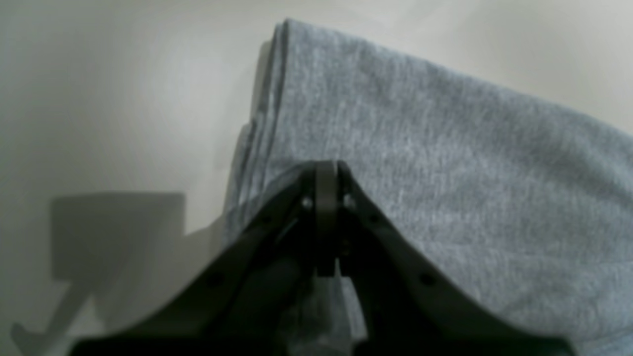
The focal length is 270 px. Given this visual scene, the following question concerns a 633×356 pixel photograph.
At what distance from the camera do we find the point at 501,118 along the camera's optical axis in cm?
13.7

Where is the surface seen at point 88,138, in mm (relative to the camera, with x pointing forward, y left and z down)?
(107, 94, -17)

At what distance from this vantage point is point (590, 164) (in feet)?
0.476

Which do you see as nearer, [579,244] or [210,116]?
[210,116]

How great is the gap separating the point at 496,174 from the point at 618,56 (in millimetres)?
91

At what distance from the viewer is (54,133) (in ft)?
0.345

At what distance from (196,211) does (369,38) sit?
11.0 centimetres

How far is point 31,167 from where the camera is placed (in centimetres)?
10.5

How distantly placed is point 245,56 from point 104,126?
0.210ft

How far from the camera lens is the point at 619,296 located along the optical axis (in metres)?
0.158

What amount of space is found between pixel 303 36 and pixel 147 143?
0.079 meters

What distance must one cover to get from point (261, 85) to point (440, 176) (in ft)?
0.319

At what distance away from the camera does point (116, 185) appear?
0.361 ft

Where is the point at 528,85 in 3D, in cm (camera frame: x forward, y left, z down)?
(13.5, -10.5, -4.9)

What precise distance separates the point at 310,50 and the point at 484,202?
0.118 m

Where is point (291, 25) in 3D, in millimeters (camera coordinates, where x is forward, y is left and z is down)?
(114, 13, -66)

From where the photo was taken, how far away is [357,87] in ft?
0.414

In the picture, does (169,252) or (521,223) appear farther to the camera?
(521,223)

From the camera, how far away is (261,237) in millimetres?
76

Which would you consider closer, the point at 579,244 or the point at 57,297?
the point at 57,297

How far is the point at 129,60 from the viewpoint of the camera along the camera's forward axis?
0.107 m
